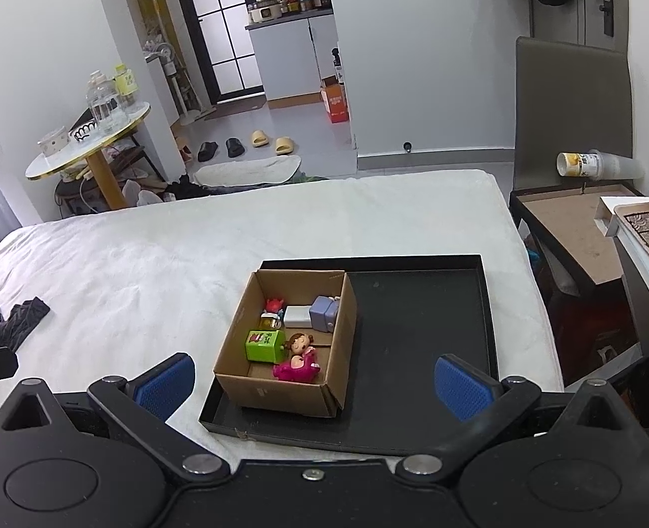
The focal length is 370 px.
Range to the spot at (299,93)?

Around 8.3 ft.

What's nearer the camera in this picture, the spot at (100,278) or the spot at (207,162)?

The spot at (100,278).

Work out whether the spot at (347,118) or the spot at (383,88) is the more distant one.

The spot at (347,118).

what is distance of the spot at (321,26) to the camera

Around 7.1 ft.

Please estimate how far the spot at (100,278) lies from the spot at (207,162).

Around 4.9 ft.

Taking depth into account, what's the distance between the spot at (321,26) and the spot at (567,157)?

Around 6.8 ft.

